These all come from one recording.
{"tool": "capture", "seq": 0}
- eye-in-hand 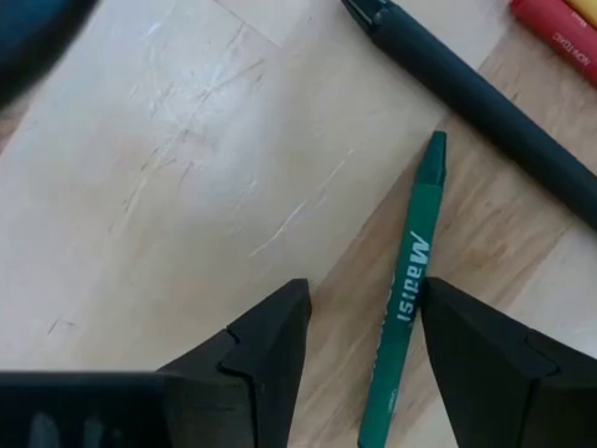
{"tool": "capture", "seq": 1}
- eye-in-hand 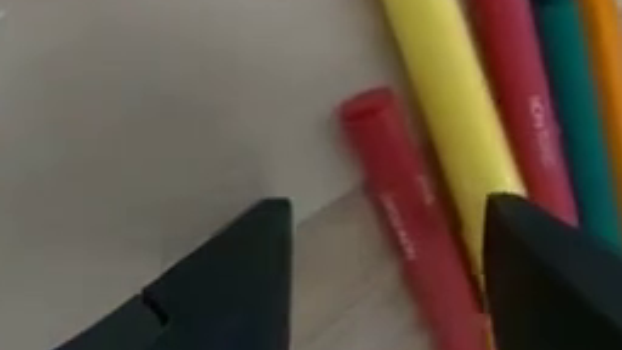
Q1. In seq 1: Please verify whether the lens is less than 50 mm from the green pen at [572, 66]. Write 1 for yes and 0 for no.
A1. 0

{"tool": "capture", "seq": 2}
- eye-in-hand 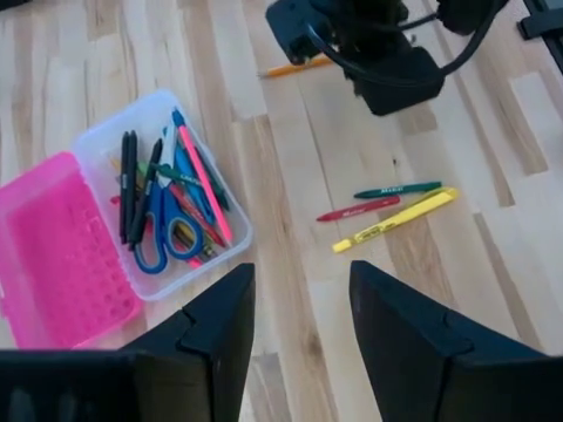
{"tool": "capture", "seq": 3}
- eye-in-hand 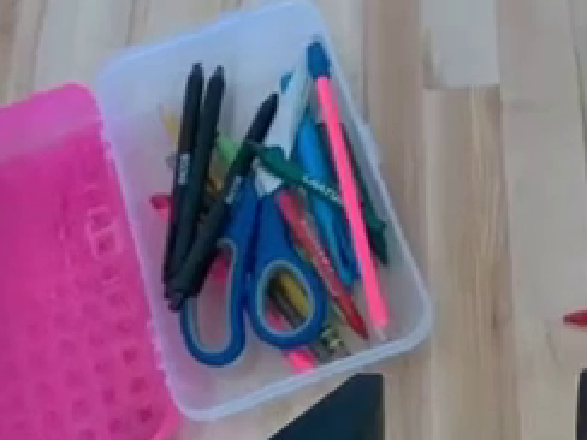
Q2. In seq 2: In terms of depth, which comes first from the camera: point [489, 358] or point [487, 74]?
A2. point [489, 358]

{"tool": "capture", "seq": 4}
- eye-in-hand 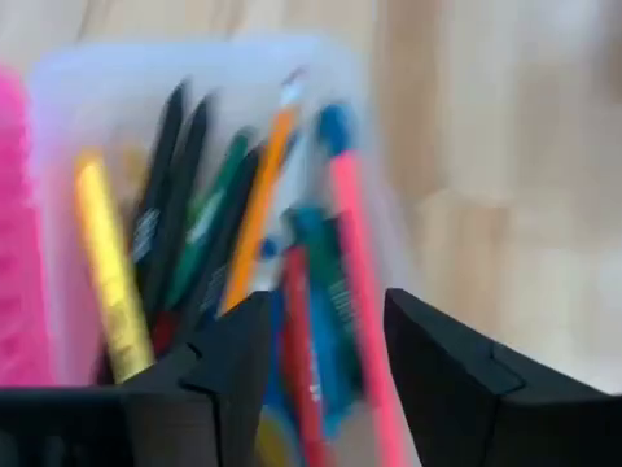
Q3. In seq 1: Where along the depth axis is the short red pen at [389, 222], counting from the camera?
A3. 118 mm

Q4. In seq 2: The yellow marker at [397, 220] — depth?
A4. 388 mm

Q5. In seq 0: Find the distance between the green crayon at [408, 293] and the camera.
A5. 91 mm

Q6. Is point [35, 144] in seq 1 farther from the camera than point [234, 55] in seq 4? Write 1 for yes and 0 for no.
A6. 0

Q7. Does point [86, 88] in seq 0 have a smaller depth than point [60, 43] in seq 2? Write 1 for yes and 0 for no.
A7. 1

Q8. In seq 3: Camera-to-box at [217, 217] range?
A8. 418 mm

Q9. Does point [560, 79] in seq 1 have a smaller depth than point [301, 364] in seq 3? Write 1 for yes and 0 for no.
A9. 1

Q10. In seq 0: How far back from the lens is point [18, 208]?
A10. 100 mm

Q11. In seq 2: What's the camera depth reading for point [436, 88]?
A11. 308 mm

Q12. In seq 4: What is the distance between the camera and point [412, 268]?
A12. 207 mm

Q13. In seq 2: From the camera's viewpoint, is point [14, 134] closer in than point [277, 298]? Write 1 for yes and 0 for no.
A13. 0

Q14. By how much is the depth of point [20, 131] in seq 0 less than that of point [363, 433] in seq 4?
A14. 85 mm

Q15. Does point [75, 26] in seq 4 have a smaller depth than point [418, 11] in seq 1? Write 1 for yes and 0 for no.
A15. 0

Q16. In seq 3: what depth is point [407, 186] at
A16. 431 mm

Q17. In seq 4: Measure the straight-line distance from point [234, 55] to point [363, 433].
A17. 179 mm

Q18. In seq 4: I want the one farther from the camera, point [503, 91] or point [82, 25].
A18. point [503, 91]

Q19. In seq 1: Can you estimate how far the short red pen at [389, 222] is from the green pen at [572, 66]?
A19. 37 mm

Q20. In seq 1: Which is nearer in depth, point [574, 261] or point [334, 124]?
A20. point [574, 261]

